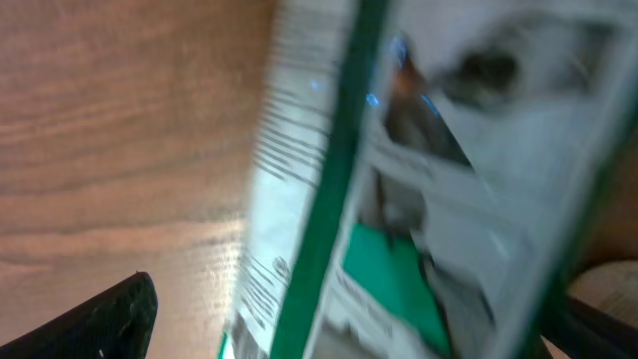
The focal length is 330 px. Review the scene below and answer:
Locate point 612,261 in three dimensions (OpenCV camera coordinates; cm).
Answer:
(15.2, 4.2, 17.2)

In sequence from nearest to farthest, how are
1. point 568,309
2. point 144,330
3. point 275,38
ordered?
1. point 568,309
2. point 144,330
3. point 275,38

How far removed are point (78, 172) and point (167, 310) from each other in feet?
0.32

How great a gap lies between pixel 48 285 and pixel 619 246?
1.069ft

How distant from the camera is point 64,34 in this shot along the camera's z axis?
0.16 meters

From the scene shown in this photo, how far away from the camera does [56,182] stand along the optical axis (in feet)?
0.60

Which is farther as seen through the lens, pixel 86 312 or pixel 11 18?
pixel 11 18

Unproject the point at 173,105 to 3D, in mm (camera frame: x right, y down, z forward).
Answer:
(-75, -38, 168)

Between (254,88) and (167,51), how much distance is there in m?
0.05

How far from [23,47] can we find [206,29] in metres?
0.10

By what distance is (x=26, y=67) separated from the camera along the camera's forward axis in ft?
0.55

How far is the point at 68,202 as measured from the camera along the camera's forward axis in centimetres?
18.6

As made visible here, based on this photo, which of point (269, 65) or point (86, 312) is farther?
point (269, 65)

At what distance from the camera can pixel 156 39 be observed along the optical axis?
0.16 metres

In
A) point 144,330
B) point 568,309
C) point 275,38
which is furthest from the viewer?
point 275,38

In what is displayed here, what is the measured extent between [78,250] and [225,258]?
0.298 feet

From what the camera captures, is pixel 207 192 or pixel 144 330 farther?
pixel 207 192

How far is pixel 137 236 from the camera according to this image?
0.19 metres

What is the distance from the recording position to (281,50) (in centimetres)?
15.7

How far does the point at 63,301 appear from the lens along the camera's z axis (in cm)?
20.3

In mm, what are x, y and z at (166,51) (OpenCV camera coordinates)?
(-76, -64, 162)

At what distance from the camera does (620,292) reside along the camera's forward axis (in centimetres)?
15.5

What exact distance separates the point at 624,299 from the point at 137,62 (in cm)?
26.0
